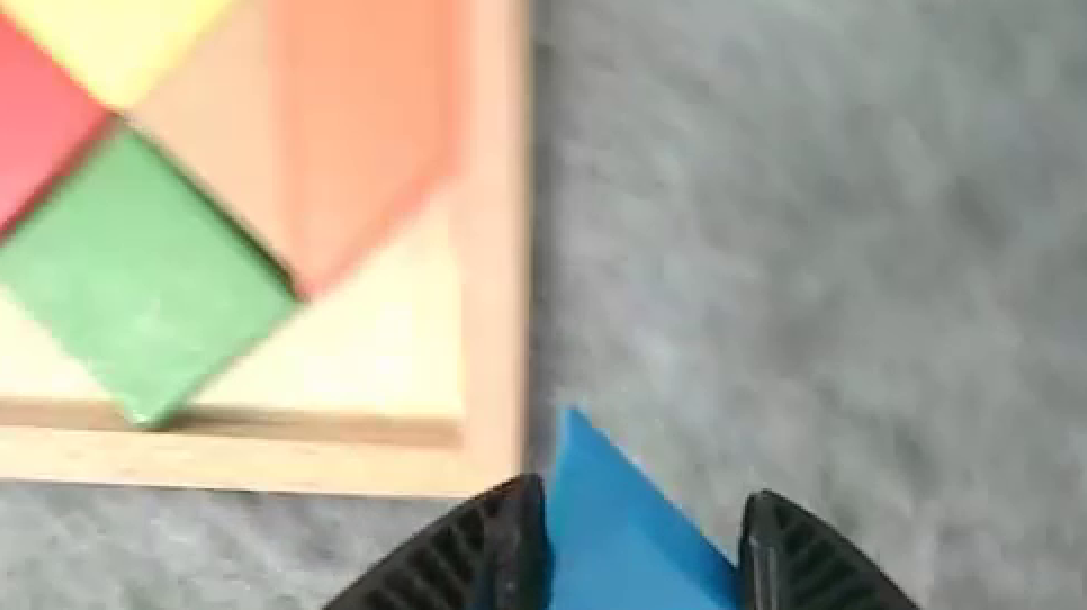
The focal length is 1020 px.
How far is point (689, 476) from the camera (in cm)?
19.1
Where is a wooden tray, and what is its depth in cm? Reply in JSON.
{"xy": [390, 390], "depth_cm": 18.2}
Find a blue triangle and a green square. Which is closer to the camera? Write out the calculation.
Blue triangle: pixel (644, 593), depth ≈ 13.1 cm
Green square: pixel (145, 282), depth ≈ 17.2 cm
Compare the depths: 13.1 < 17.2
Closer: blue triangle
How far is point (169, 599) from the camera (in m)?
0.20
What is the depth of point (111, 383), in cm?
17.6
